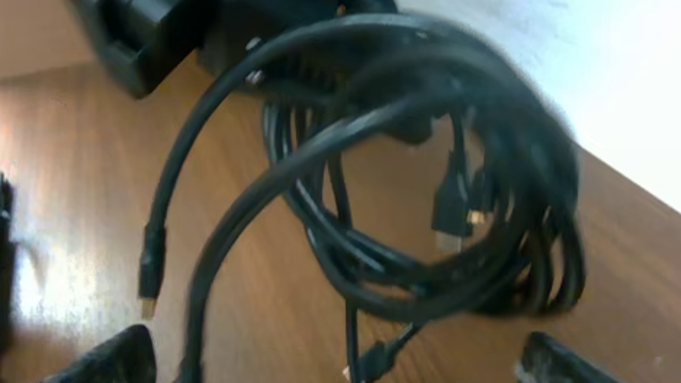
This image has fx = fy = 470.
Operator: From where the camera is, is the spot at (315, 97) the more distant one compared to the spot at (124, 258)? Answer in JSON.
Robot: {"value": false}
Operator: From where the camera is, is the spot at (218, 9) the more distant one compared to the spot at (25, 218)? Answer in JSON.
Robot: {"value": false}
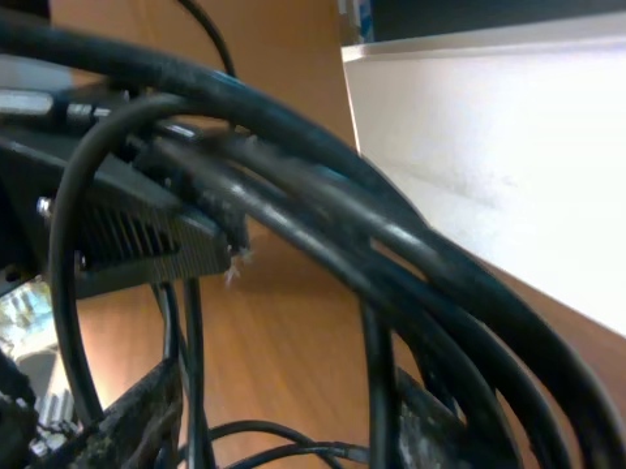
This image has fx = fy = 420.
Operator: From where the camera is, is the spot at (223, 369) the more distant one compared to the spot at (360, 411)? Answer in JSON.
Robot: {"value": true}
Operator: From where the camera is, is the spot at (283, 54) the more distant one compared to the spot at (462, 128)? Answer in JSON.
Robot: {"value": true}
